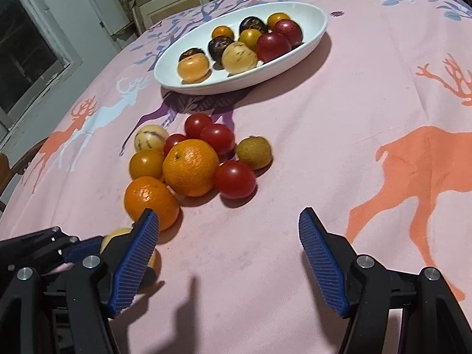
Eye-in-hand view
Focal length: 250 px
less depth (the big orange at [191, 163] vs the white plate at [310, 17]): big orange
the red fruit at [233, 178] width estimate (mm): 31
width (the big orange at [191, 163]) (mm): 40
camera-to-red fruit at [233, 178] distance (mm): 177
